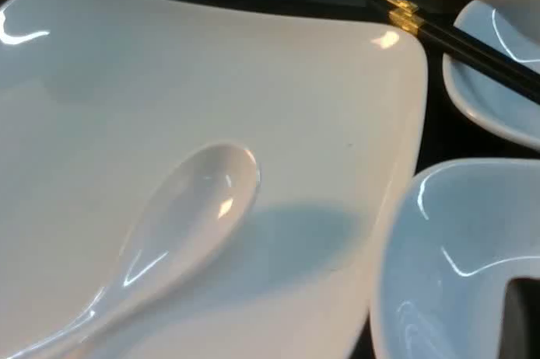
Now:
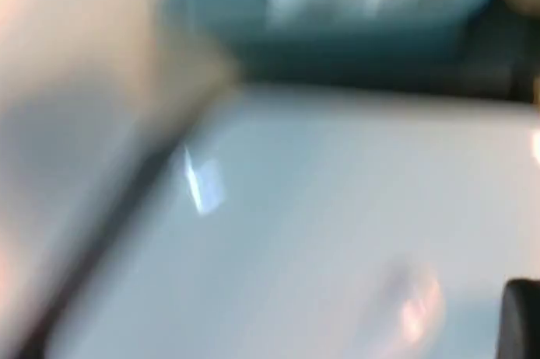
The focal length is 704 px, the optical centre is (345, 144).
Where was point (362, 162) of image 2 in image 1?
[191, 58]
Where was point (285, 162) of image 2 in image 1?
[101, 51]
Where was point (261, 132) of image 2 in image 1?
[78, 21]
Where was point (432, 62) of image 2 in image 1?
out of view
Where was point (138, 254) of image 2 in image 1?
out of view
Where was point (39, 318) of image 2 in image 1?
out of view
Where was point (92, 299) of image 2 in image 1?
out of view
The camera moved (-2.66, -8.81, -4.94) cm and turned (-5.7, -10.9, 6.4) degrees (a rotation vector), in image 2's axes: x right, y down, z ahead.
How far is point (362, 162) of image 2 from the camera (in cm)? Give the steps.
Same point in image 1: (191, 58)
Lens distortion: small
Without the rotation = (191, 58) rotated by (5.7, 10.9, -6.4) degrees = (313, -1)
Disparity in y = -1 − 162 = -163 px
Pixels from centre = -1 − 144 = -145 px
Depth = (focal length × move down − pixels from centre × move ahead) ÷ disparity = (704 × (-8.81) − (-145) × (-4.94)) ÷ (-163) = (-6202.24 − 716.3) ÷ (-163) = -6918.54 ÷ (-163) = 42.4 cm
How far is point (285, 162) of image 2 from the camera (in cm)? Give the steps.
Same point in image 1: (101, 51)
Lens distortion: small
Without the rotation = (101, 51) rotated by (5.7, 10.9, -6.4) degrees = (228, 4)
Disparity in y = 4 − 162 = -158 px
Pixels from centre = 4 − 144 = -140 px
Depth = (focal length × move down − pixels from centre × move ahead) ÷ disparity = (704 × (-8.81) − (-140) × (-4.94)) ÷ (-158) = (-6202.24 − 691.6) ÷ (-158) = -6893.84 ÷ (-158) = 43.6 cm
